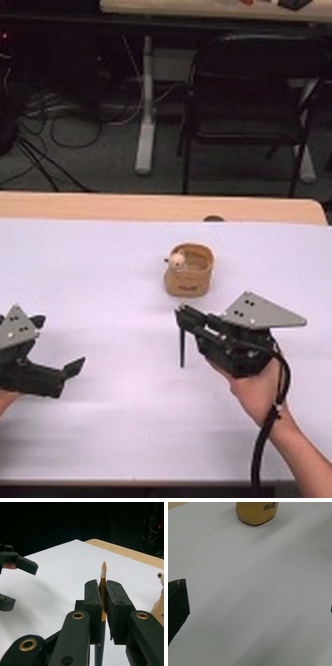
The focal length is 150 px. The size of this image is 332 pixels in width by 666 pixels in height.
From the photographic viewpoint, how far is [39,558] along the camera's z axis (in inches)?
20.09

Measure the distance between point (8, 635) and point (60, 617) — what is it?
93 mm

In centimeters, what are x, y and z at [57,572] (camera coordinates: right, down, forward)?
(-6.8, -3.2, 42.6)

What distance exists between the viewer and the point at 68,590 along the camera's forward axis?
354mm

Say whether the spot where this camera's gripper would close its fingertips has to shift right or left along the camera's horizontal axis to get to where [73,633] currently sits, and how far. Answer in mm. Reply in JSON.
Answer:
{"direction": "left", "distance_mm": 18}

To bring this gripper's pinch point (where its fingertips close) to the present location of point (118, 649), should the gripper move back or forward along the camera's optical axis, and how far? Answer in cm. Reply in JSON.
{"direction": "forward", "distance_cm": 11.1}

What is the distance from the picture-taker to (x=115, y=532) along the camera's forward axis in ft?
5.361

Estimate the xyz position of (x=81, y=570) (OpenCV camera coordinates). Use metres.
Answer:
(0.000, -0.038, 0.423)

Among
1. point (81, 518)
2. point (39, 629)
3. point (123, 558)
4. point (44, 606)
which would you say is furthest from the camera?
point (81, 518)

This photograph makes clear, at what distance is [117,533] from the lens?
1.627 meters

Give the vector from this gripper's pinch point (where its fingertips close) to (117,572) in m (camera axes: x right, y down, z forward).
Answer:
(0.082, -0.037, 0.289)

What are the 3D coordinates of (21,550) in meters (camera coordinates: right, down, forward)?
(-0.499, -0.275, 1.251)

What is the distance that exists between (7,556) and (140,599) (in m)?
0.266

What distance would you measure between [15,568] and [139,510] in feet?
4.860

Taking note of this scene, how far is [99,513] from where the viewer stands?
1.436 meters

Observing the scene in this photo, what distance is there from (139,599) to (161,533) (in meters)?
1.893

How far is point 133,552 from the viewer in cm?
54.4

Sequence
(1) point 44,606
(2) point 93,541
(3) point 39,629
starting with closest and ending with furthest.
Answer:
1. (3) point 39,629
2. (1) point 44,606
3. (2) point 93,541

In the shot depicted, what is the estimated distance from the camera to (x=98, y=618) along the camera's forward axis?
7.6 cm

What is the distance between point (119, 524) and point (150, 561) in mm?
1240

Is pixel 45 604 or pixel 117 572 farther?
pixel 117 572

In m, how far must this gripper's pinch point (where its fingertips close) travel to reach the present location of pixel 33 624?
0.210

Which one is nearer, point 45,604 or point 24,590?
point 45,604

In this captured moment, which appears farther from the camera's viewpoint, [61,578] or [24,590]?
[61,578]

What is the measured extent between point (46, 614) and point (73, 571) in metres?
0.168

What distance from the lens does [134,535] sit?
1.556 m

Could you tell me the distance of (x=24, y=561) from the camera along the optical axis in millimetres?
278
